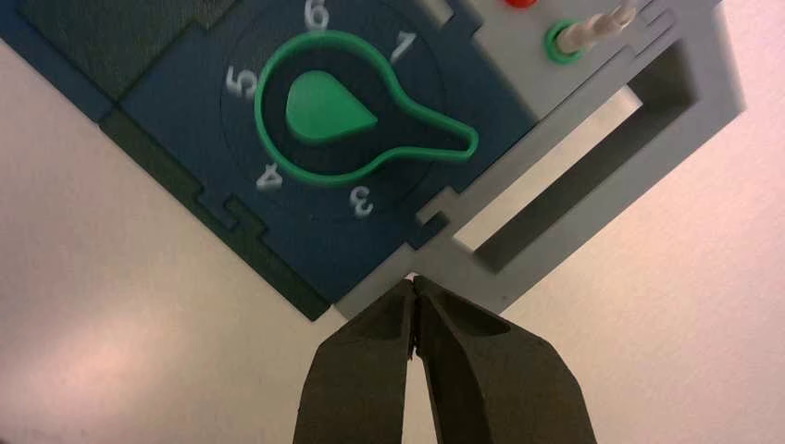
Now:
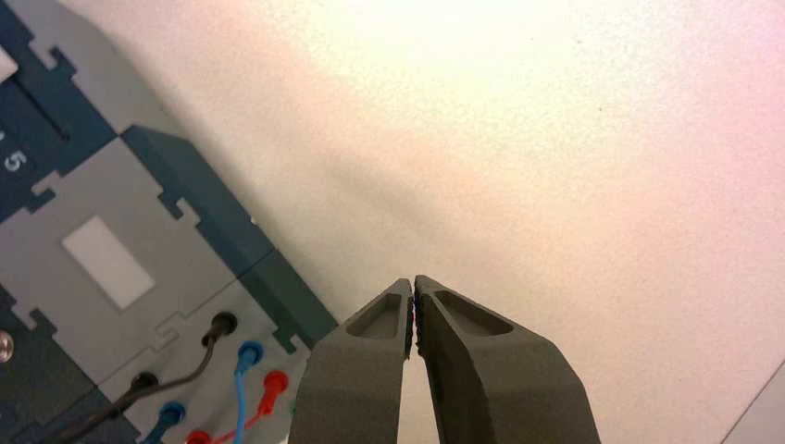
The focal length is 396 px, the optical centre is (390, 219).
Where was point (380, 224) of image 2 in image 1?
hidden
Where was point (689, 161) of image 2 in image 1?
out of view
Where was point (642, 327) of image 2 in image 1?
[762, 389]
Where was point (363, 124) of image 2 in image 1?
hidden
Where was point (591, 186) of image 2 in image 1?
[768, 204]
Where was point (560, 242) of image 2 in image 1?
[702, 266]
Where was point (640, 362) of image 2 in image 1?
[743, 426]
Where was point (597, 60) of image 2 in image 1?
out of view
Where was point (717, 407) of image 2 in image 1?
out of view
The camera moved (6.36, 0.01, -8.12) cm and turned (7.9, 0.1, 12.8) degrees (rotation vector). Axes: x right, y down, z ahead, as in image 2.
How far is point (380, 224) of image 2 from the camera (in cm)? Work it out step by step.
Same point in image 1: hidden, so can't triangulate
Depth by eye ≈ 31.5 cm
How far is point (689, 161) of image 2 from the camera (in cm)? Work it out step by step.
Same point in image 1: out of view, so can't triangulate
Depth by eye ≈ 33.6 cm
